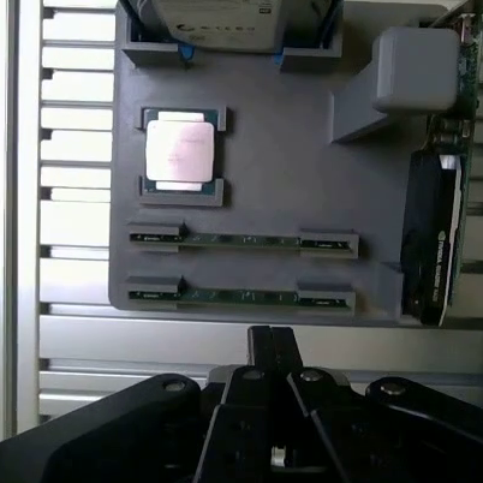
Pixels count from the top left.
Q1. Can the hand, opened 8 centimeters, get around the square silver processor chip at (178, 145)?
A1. Yep.

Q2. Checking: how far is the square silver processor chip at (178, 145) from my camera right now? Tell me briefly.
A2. The distance from the camera to the square silver processor chip at (178, 145) is 29.7 centimeters.

